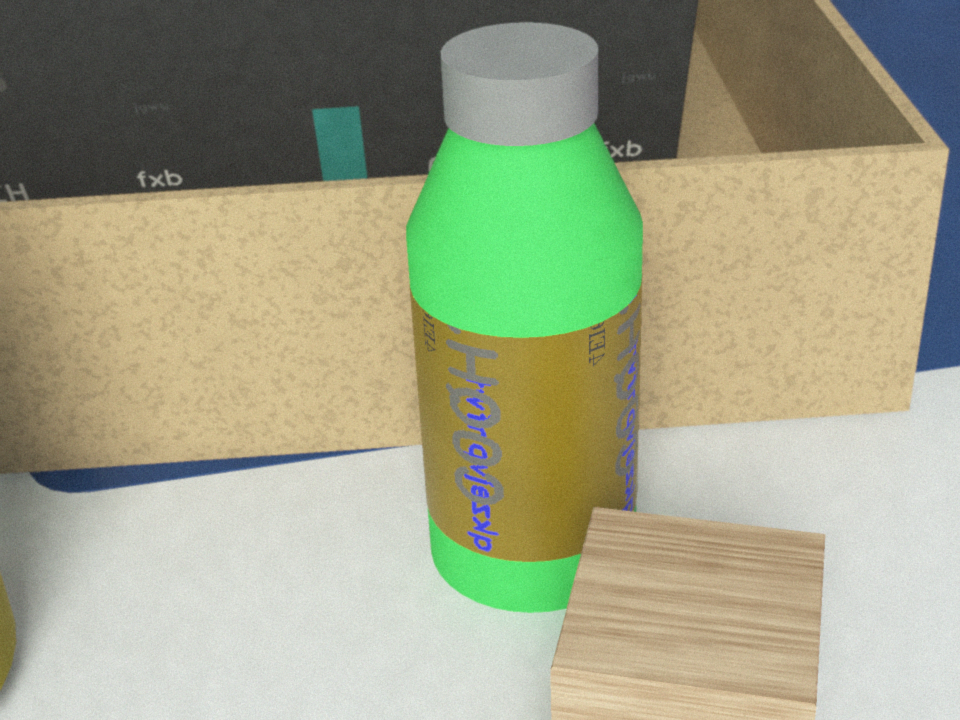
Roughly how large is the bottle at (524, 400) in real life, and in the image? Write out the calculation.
Actual span ≈ 12.8 cm
Endpoints: (524, 23), (524, 612)
Apparent span = 612 − 23 = 589 px
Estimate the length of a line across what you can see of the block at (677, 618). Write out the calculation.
Actual span ≈ 4.4 cm
Endpoints: (565, 613), (820, 626)
Apparent span = √((820 − 565)² + (626 − 613)²) = 255 px
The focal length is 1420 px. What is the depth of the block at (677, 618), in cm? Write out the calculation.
Depth = focal length × actual span / apparent span = 1420 × 4.4 / 255 = 24.5 cm
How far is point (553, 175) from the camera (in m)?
0.268
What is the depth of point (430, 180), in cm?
28.2
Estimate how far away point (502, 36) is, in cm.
27.7
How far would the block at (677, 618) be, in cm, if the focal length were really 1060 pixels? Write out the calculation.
Depth = focal length × actual span / apparent span = 1060 × 4.4 / 255 = 18.3 cm
